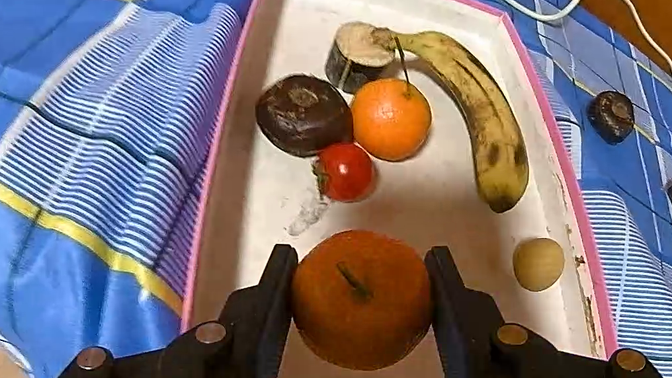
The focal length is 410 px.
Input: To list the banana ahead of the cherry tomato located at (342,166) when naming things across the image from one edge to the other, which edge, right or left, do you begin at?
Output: Right.
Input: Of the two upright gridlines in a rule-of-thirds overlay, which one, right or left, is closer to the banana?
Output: Right.
